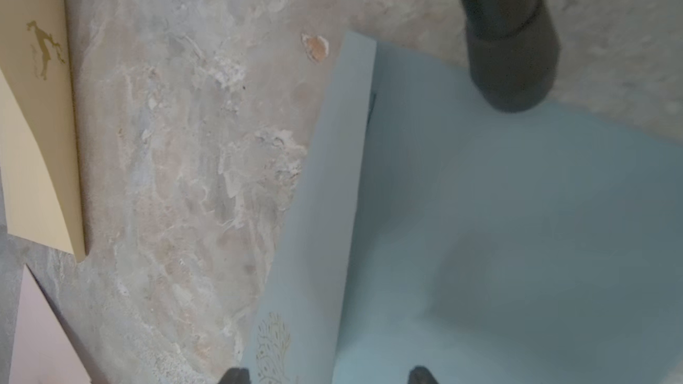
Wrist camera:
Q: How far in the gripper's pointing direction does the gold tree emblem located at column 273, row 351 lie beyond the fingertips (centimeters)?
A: The axial distance from the jaws to the gold tree emblem located at column 273, row 351 is 3.7 cm.
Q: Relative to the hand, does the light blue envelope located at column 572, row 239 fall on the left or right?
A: With respect to the fingers, the light blue envelope located at column 572, row 239 is located on the right.
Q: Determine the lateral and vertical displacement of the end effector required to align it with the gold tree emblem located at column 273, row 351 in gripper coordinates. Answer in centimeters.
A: The sideways and vertical offset from the gripper's axis to the gold tree emblem located at column 273, row 351 is 2.2 cm to the left and 3.5 cm down.
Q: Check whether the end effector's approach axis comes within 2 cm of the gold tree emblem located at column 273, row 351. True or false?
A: False.
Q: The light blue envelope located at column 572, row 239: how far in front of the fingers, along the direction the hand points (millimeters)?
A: The remaining forward travel before the fingers are even with the light blue envelope located at column 572, row 239 is 13 mm.
